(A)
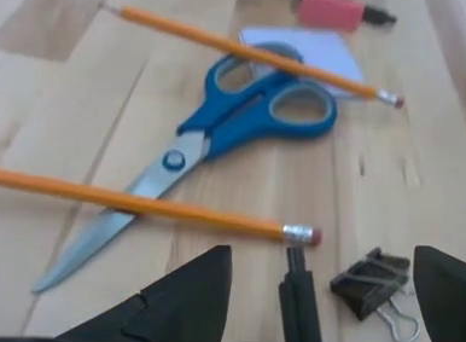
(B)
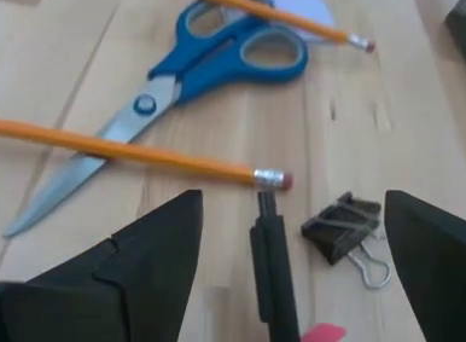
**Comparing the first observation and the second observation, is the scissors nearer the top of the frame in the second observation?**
yes

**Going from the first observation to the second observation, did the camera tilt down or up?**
down

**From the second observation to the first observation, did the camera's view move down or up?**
up

